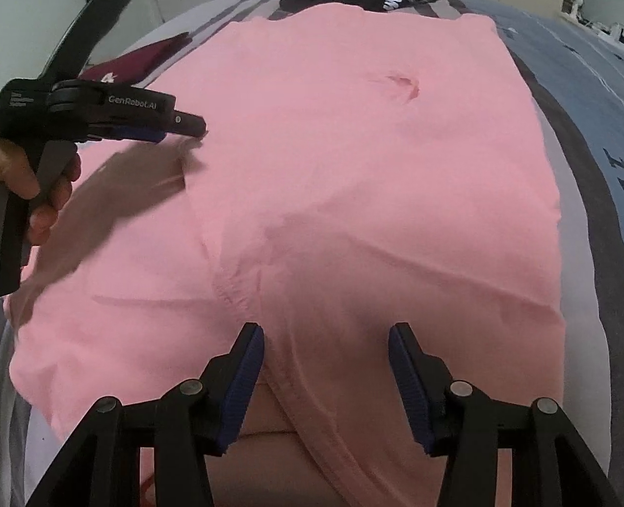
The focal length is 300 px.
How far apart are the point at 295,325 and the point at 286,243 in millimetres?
46

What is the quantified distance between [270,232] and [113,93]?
0.122 meters

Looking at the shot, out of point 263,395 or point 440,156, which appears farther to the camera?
point 440,156

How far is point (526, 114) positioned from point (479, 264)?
0.196 m

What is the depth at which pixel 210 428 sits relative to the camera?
0.065 meters

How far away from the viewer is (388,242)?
0.494 ft

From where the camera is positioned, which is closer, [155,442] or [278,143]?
[155,442]

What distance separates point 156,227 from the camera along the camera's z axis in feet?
0.610

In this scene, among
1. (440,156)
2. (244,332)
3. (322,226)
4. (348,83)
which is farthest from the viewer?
(348,83)

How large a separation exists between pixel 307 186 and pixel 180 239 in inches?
3.37

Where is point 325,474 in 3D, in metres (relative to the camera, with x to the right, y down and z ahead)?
(0.005, 0.089, 0.099)

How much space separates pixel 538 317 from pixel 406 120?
0.173 metres

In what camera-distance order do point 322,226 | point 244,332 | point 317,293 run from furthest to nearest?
point 322,226 > point 317,293 > point 244,332

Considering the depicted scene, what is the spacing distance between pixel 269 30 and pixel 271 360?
514 millimetres

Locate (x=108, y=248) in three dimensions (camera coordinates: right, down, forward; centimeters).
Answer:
(-14.6, -0.4, 18.3)

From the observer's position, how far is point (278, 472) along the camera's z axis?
102 mm

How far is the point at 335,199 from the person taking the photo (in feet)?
0.567

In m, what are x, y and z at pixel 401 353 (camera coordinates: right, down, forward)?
(0.030, 0.034, 0.097)

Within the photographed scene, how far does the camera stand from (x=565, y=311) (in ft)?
0.399

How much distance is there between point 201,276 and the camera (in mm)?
160

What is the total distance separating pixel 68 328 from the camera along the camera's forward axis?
0.153 m

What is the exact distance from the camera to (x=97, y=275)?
171 mm
